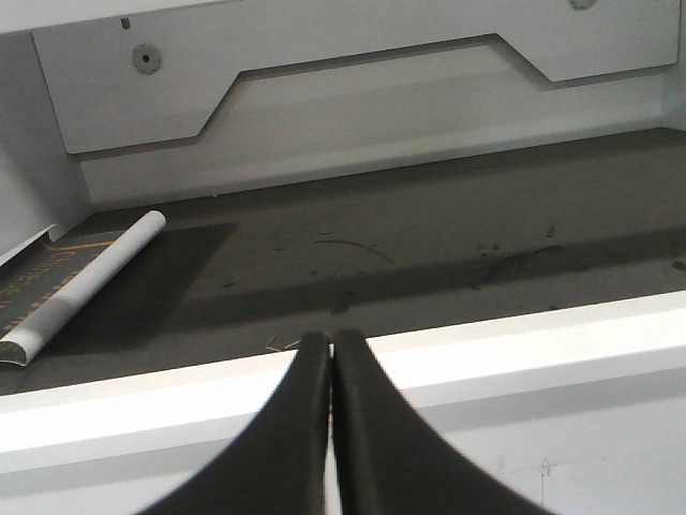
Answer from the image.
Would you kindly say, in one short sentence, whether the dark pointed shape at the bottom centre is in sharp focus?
No, its edges are soft and blurred.

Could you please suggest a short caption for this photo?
Rolled sheet in a dark-bottomed compartment

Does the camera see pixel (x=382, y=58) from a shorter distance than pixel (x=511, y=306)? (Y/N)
N

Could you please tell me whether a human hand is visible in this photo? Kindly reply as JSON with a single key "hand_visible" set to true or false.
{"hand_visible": false}

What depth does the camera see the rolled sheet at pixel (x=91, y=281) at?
~62.3cm

